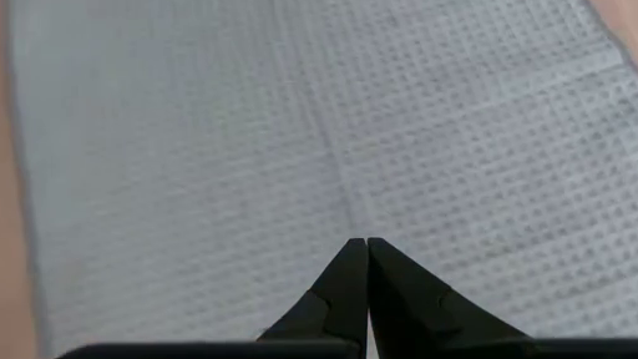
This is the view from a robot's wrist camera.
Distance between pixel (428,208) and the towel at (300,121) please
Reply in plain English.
The distance separating pixel (428,208) and the towel at (300,121) is roughly 8.3 centimeters.

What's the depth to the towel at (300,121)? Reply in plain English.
The towel at (300,121) is at a depth of 22.6 centimeters.

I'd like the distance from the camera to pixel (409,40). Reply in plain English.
In this image, the depth of pixel (409,40) is roughly 23.4 centimeters.

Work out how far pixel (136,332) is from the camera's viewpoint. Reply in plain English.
The estimated depth of pixel (136,332) from the camera is 20.1 centimeters.

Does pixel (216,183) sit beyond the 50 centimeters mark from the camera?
no

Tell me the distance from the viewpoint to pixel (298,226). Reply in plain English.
The distance between the camera and pixel (298,226) comes out to 20.8 centimeters.

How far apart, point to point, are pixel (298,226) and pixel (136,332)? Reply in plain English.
Pixel (298,226) and pixel (136,332) sit about 9.5 centimeters from each other.

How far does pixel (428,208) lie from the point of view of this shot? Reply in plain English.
The estimated depth of pixel (428,208) from the camera is 20.4 centimeters.

